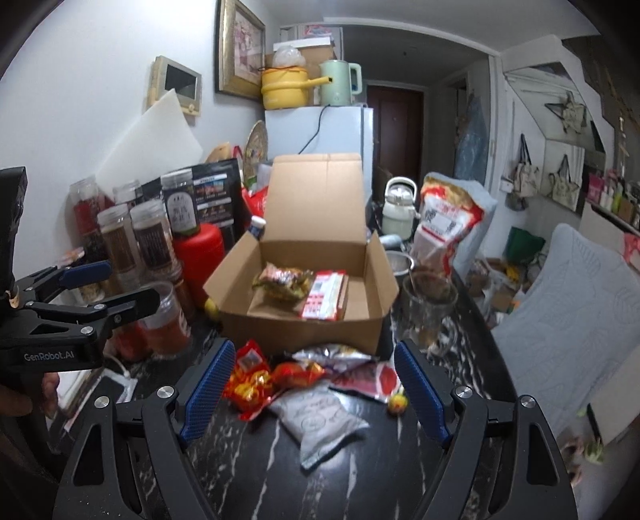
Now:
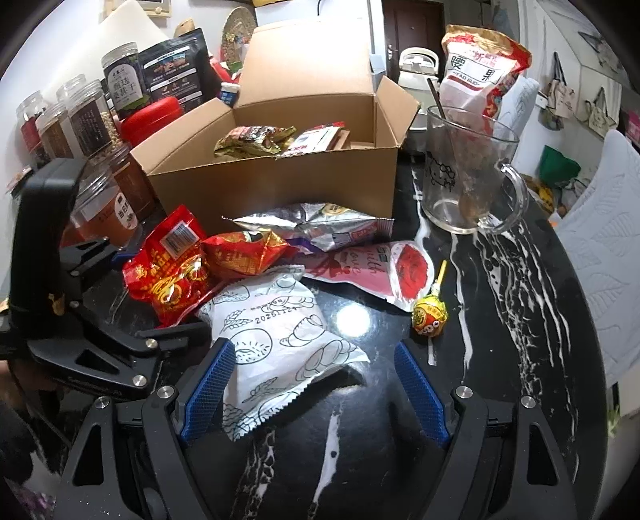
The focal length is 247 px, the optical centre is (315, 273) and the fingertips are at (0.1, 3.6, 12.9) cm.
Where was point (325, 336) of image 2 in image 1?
[348, 416]
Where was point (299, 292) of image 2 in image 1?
[331, 395]
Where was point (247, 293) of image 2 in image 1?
[302, 396]
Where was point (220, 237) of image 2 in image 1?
[286, 366]
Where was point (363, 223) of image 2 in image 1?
[362, 359]
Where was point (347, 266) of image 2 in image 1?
[352, 379]
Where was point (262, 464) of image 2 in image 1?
[317, 482]
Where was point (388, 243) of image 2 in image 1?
[374, 364]
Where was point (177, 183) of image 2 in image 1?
[245, 322]
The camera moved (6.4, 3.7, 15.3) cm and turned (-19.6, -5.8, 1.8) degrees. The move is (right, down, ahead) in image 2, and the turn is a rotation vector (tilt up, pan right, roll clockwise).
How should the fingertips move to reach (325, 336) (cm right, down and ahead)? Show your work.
Same point in image 1: (348, 416)
Lens distortion: too large to triangulate
Depth by eye: about 13.0 cm
Right of the camera = (x - centre x) * depth / focal length = (325 - 315) * 13.0 / 247 = 0.5 cm
Down from the camera = (y - centre y) * depth / focal length = (336 - 273) * 13.0 / 247 = 3.3 cm
From the fingertips = (right, down, depth) - fingertips = (0.5, 3.3, 13.0) - (0.1, 3.6, 12.9) = (0.4, -0.3, 0.1) cm
Between the fingers? yes
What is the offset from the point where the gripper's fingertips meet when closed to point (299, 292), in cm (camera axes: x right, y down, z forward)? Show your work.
Same point in image 1: (331, 395)
Lens distortion: small
Corrected for the turn = (331, 395) rotated by (19.6, 5.8, -1.8) degrees = (356, 302)
Shift in x = 356 - 299 = 57 px
Pixels from centre = 356 - 315 = 41 px
Depth = (focal length * move right - pixels from centre * move ahead) / shift = (247 * 6.4 - 41 * 15.3) / 57 = (1580.8 - 627.3) / 57 = 953.5 / 57 = 16.7 cm
Right of the camera = (x - centre x) * depth / focal length = (299 - 315) * 16.7 / 247 = -1.1 cm
Down from the camera = (y - centre y) * depth / focal length = (292 - 273) * 16.7 / 247 = 1.3 cm
From the fingertips = (right, down, depth) - fingertips = (-1.1, 1.3, 16.7) - (0.1, 3.6, 12.9) = (-1.2, -2.3, 3.8) cm
Between the fingers? no
